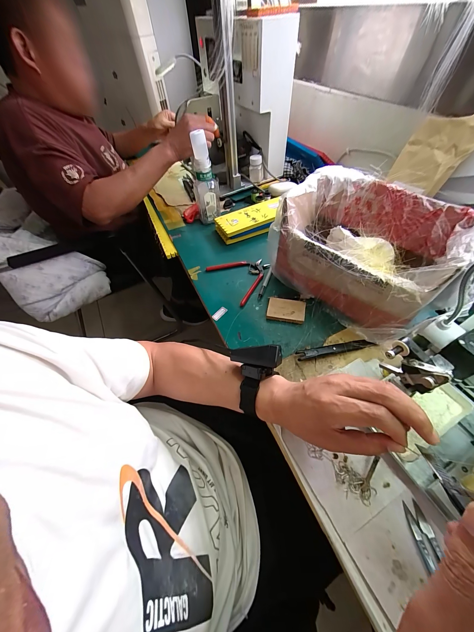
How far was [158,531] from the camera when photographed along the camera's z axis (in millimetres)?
263

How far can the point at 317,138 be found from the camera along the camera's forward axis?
0.871 meters

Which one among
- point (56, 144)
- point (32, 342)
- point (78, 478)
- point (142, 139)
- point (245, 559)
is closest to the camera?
point (78, 478)

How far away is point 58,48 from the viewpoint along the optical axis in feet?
1.761

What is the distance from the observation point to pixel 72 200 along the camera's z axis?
54.7cm

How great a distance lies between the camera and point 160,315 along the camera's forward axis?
1173 mm

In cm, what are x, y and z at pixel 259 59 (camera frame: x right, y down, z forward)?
(5.2, -58.4, 52.4)

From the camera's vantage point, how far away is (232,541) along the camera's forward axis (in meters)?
0.330

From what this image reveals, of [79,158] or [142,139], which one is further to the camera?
[142,139]

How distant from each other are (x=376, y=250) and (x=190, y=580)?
54.9cm

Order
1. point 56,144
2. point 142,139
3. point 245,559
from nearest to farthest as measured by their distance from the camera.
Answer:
point 245,559 → point 56,144 → point 142,139

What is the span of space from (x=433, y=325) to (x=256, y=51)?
0.690 metres

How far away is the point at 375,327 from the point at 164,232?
0.549 metres

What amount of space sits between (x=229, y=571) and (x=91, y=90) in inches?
42.05

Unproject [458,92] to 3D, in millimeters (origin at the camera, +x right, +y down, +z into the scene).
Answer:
(778, -784, 809)

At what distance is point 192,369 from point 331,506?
0.254 meters

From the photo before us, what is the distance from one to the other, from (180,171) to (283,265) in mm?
627

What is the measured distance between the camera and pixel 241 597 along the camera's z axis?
1.106ft

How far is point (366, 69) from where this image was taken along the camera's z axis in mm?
614

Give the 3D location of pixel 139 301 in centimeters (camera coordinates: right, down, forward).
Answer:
(-47.7, -7.1, 112.7)

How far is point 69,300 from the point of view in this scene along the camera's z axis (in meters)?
0.719

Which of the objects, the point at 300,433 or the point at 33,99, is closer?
the point at 300,433

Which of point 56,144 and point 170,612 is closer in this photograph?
point 170,612
